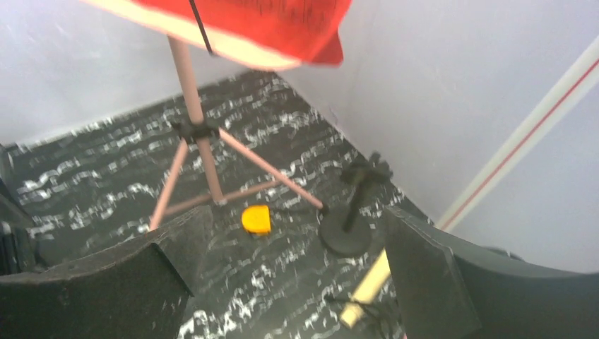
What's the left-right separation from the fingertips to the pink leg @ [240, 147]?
Left: 3.6 inches
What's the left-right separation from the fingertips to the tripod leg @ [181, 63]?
Left: 5.4 inches
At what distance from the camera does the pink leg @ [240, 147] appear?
19.5 inches
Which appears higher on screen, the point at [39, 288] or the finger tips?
The finger tips
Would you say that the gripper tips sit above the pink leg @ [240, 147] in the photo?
No
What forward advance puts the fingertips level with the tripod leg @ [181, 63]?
10.2 inches
